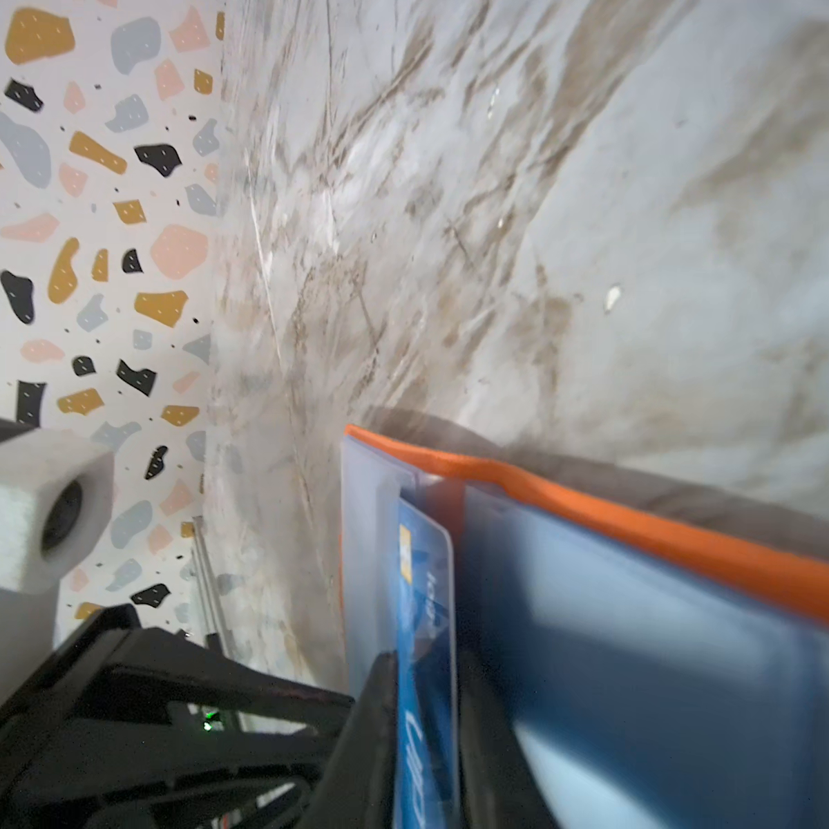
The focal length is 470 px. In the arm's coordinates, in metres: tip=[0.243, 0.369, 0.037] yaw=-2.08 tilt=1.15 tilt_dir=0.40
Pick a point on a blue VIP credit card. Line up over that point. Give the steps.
Blue VIP credit card: at (425, 629)
Spot straight below the gripper: (424, 676)
Error right in the image ≈ 0.002 m
Error up in the image ≈ 0.009 m
Image right, in the arm's axes = (cos(yaw), sin(yaw)) = (cos(-2.08), sin(-2.08)) = (-0.487, -0.873)
Image up, in the arm's axes = (-sin(yaw), cos(yaw)) = (0.873, -0.487)
Move = error right · image right + error up · image up = 0.002 · (-0.487, -0.873) + 0.009 · (0.873, -0.487) = (0.007, -0.006) m
New position = tip + move = (0.243, 0.369) + (0.007, -0.006) = (0.250, 0.363) m
Distance to move = √(0.007² + (-0.006)²) = 0.009 m
Lined up before the move (within 0.02 m)? 0.009 < 0.02, so yes
